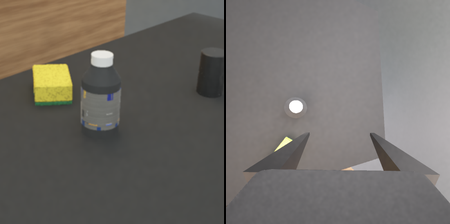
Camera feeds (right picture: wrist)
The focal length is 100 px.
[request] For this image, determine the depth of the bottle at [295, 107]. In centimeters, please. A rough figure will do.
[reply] 23 centimeters, roughly.
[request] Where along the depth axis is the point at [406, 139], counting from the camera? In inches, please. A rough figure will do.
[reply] 62 inches, roughly.
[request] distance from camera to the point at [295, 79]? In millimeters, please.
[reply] Estimated at 348 millimeters.
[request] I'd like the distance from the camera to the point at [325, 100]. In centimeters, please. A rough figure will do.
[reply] Roughly 39 centimeters from the viewpoint.
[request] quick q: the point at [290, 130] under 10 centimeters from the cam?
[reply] no
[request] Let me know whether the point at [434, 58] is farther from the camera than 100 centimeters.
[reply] yes
